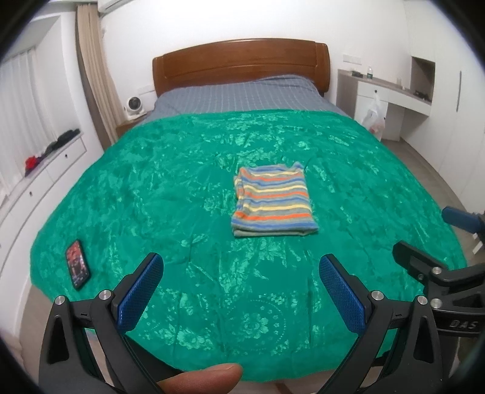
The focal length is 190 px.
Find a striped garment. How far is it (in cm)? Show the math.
Pixel: (272, 201)
Endpoints: (236, 204), (309, 197)
Size in the image = √((309 − 236)² + (204 − 197)²) = 73 px
Real size ≈ 18.0 cm
Depth = focal length × real size ÷ size in the image = 190 × 18.0 ÷ 73 = 46.8 cm
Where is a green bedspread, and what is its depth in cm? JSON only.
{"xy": [181, 188], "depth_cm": 53.6}
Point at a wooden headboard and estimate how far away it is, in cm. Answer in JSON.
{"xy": [242, 61], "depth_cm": 144.7}
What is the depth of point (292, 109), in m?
1.092
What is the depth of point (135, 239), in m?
0.404
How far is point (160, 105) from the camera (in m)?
1.430
